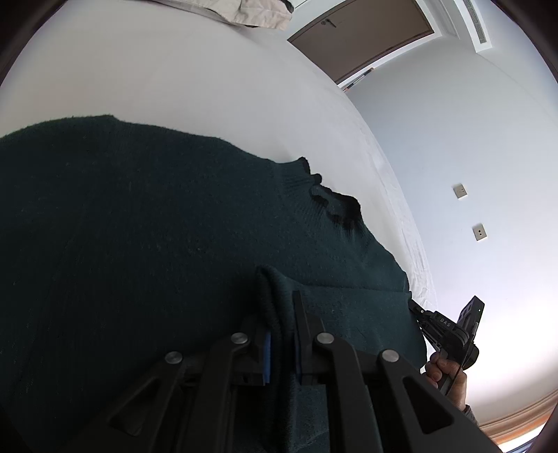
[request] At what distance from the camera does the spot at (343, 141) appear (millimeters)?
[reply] The distance between the lens and the spot at (343, 141) is 415 millimeters.
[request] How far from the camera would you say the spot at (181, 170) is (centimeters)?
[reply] The estimated depth of the spot at (181, 170) from the camera is 10.5 centimeters.
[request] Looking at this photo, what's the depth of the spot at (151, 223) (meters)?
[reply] Looking through the camera, the spot at (151, 223) is about 0.085 meters away.
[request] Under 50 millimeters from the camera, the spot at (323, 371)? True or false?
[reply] false
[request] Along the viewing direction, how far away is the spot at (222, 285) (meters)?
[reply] The camera sees the spot at (222, 285) at a depth of 0.102 meters.
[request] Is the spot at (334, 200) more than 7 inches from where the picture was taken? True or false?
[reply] true
